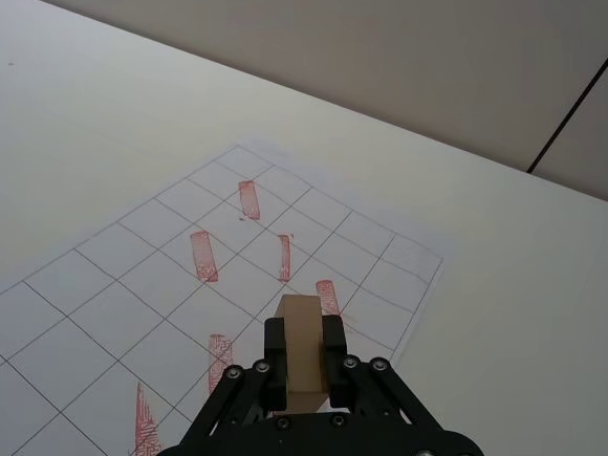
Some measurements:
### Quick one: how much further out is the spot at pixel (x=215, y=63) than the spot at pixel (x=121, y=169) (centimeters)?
About 14.3 centimeters.

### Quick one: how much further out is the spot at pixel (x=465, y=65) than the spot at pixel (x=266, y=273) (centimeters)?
About 12.0 centimeters.

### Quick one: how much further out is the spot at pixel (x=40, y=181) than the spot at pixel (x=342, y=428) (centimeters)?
About 17.0 centimeters.

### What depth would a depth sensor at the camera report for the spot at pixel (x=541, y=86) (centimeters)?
The spot at pixel (x=541, y=86) sits about 38.0 centimeters away.

